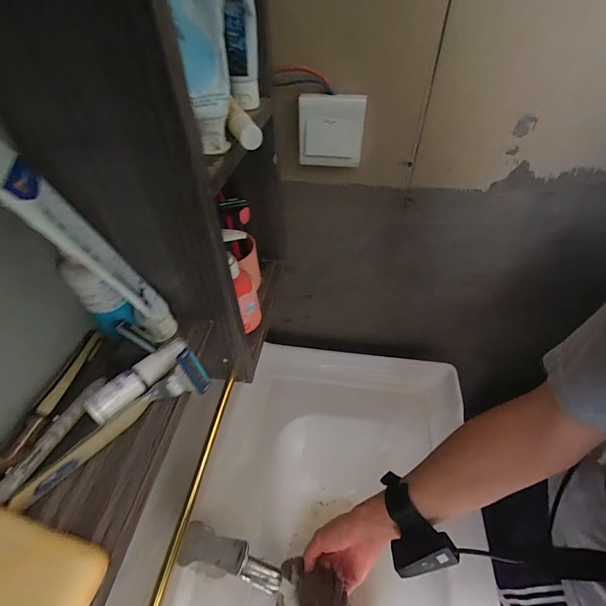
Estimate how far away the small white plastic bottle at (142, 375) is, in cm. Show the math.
Edge pixels: (89, 415), (185, 342)
Real size across the view ≈ 9.1 cm
Apparent size = √((185 − 89)² + (415 − 342)²) = 121 px
Focal length ≈ 320 px
Depth = focal length × real size / apparent size = 320 × 9.1 / 121 = 24.1 cm
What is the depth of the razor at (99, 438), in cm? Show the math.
Edge pixels: (20, 512), (200, 361)
Real size across the view ≈ 16.2 cm
Apparent size = √((200 − 20)² + (512 − 361)²) = 235 px
Depth = focal length × real size / apparent size = 320 × 16.2 / 235 = 22.1 cm
